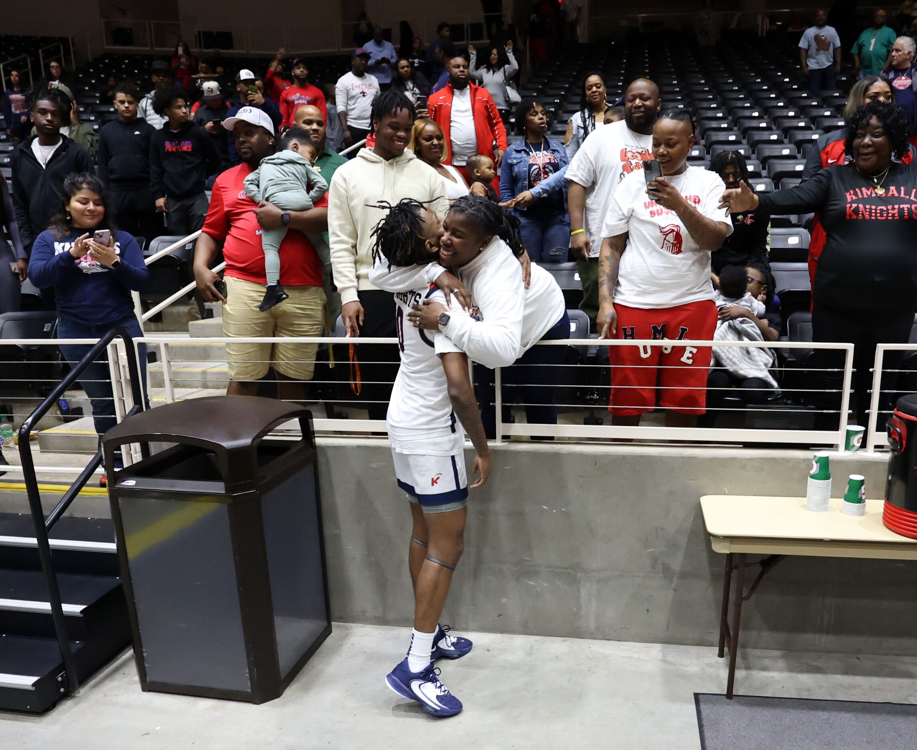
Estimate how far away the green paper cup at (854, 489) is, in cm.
312.7
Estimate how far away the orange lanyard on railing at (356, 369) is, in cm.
398.2
